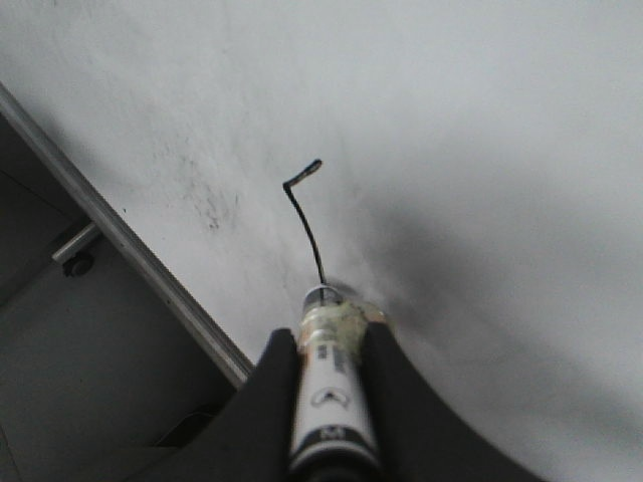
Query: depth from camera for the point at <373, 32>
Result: About 15.6 cm from the camera.
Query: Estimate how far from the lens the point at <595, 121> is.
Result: It's 12.4 cm away.
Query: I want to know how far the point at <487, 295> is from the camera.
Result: Somewhere near 15.7 cm.
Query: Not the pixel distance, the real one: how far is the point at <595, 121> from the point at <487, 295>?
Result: Somewhere around 6.0 cm.
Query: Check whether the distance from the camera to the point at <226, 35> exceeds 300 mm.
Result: No.
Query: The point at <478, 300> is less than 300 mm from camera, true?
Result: Yes.
